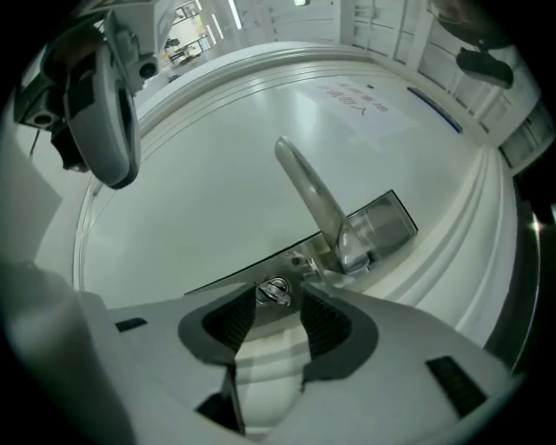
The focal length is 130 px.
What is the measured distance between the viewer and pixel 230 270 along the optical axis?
15.4 cm

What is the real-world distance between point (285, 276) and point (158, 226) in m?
0.24

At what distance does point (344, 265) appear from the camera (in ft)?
0.28

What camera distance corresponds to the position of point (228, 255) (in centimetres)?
16.1

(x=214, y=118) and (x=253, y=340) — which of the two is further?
(x=214, y=118)

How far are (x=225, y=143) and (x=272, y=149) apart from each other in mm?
104

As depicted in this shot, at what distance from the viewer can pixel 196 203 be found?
0.639 feet

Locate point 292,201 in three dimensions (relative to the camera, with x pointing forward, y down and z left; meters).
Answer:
(0.173, -0.025, -0.019)

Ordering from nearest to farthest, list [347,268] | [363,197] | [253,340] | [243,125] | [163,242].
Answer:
[347,268] → [253,340] → [363,197] → [163,242] → [243,125]

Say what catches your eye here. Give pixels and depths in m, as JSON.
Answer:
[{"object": "silver lever handle", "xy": [307, 195], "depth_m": 0.105}, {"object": "brushed-steel lock plate", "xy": [383, 222], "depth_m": 0.140}, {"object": "small silver key", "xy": [275, 293], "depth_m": 0.128}]

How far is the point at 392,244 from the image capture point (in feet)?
0.42

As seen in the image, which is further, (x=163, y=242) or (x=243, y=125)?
(x=243, y=125)

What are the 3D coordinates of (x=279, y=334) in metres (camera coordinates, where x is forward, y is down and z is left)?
(0.113, 0.120, -0.001)

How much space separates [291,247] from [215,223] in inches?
4.45

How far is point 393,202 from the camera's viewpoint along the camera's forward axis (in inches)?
5.79

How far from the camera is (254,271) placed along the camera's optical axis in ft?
0.46

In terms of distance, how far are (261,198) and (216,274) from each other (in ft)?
0.39

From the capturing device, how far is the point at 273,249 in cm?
15.6
